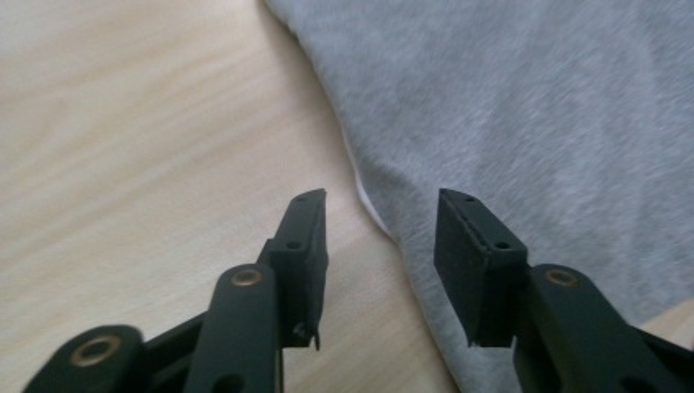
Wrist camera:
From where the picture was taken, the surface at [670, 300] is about 14 cm away.
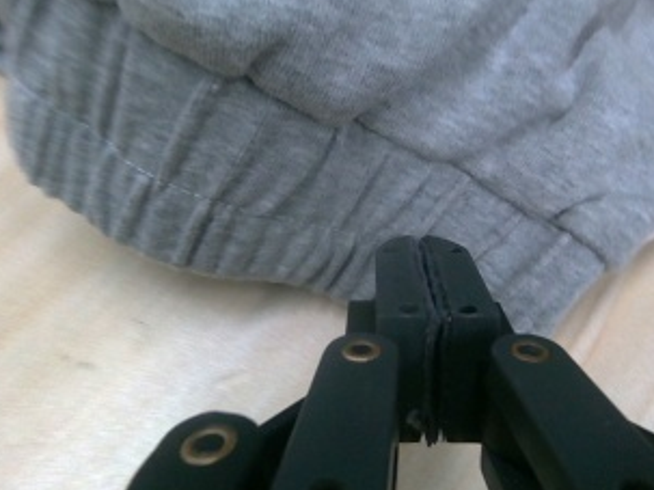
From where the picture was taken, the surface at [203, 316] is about 12 cm away.
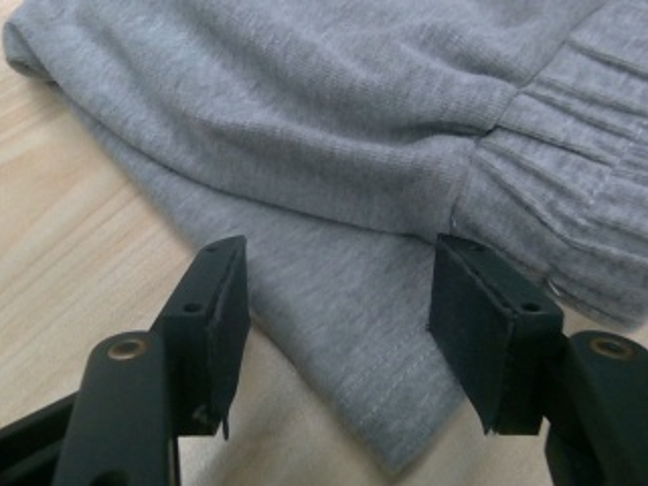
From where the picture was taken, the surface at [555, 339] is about 7 cm away.
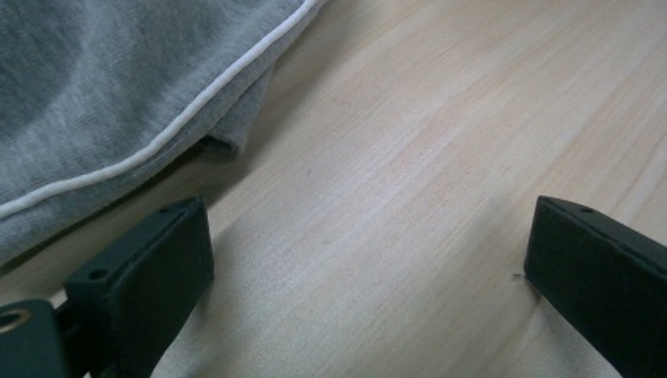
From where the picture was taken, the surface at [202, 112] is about 10 cm away.
